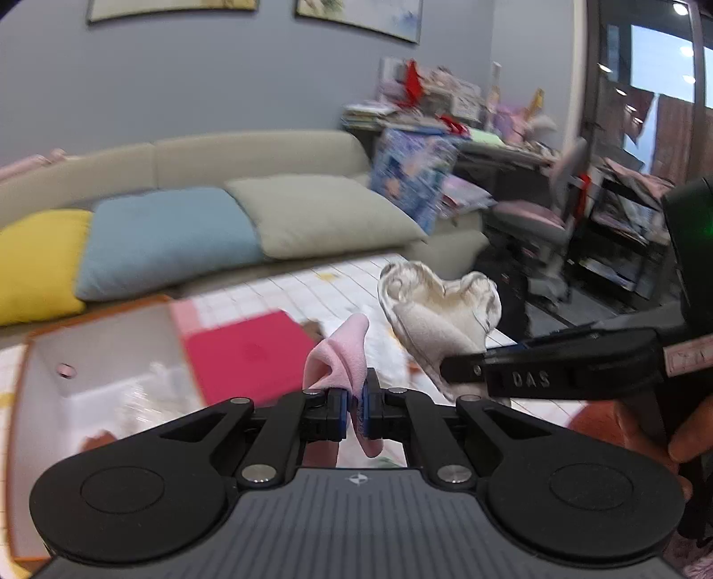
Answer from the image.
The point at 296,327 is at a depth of 34 centimeters.
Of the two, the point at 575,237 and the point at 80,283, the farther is the point at 575,237.
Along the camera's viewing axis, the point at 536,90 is 169 centimeters out.
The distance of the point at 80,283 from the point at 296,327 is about 48 centimeters.
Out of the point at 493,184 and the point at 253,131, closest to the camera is the point at 253,131.
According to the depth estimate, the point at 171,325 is 37 centimeters from the camera.
